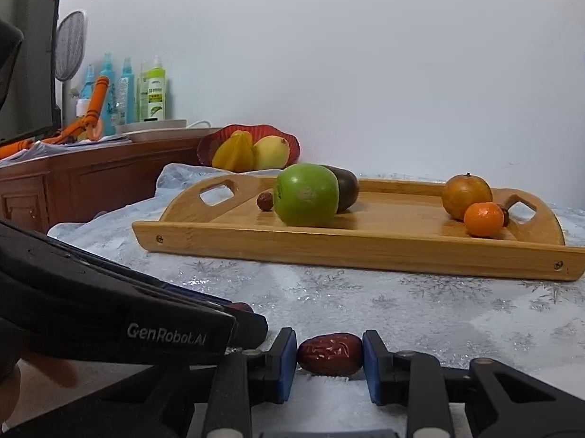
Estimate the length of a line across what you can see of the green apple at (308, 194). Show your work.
Real size: about 5.5 cm
Edge pixels: (273, 194), (338, 194)
Size in the image = 338 - 273 = 65 px
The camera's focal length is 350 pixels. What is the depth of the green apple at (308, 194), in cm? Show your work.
Depth = focal length * real size / size in the image = 350 * 5.5 / 65 = 29.6 cm
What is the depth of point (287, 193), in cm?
28.3
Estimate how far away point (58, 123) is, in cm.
63.8
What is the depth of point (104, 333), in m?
0.07
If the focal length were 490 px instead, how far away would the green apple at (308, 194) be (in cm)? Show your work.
Depth = focal length * real size / size in the image = 490 * 5.5 / 65 = 41.5 cm
